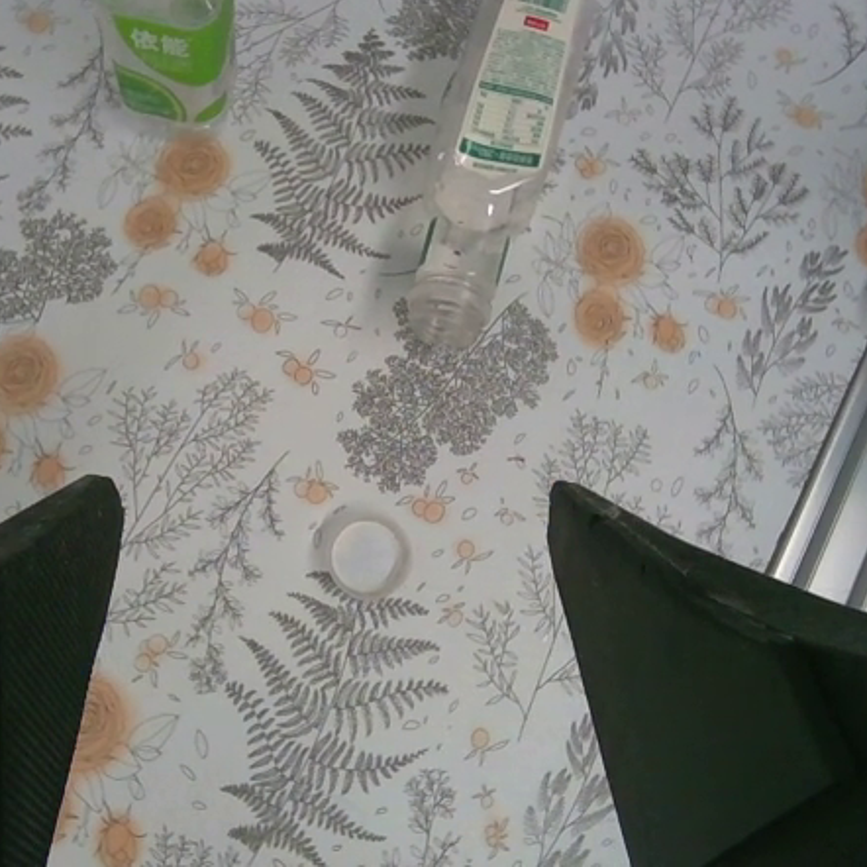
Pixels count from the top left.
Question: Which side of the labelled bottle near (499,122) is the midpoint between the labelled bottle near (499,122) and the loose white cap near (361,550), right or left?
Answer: left

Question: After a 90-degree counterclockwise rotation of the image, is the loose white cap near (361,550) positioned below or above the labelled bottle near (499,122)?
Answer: below

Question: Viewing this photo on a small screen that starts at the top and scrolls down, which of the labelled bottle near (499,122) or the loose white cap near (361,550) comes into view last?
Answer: the loose white cap

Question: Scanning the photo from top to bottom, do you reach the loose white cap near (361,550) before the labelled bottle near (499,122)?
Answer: no

